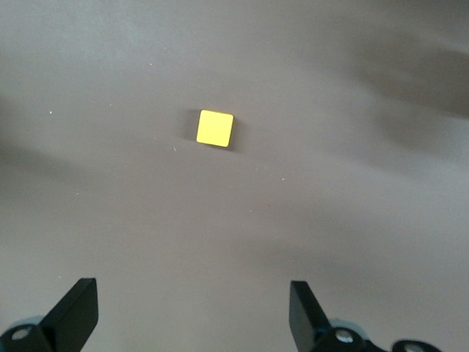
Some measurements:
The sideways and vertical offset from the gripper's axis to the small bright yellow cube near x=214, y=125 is 0.9 cm to the right and 8.7 cm up.
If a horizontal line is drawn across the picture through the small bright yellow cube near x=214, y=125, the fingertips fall below it.
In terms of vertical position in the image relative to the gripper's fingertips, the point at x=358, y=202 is further up.
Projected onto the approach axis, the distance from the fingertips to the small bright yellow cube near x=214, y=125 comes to 35.2 cm.
